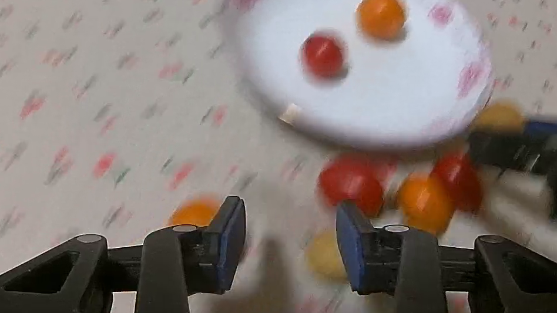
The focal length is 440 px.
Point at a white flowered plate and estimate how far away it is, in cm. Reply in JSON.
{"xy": [413, 91], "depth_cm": 29.0}
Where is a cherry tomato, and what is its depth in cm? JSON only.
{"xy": [456, 171], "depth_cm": 23.3}
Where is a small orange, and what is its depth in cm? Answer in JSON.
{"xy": [381, 14], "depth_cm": 29.8}
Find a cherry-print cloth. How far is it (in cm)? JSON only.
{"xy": [74, 97], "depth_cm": 24.7}
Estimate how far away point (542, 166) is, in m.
0.141
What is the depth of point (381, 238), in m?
0.113
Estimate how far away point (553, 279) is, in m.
0.074
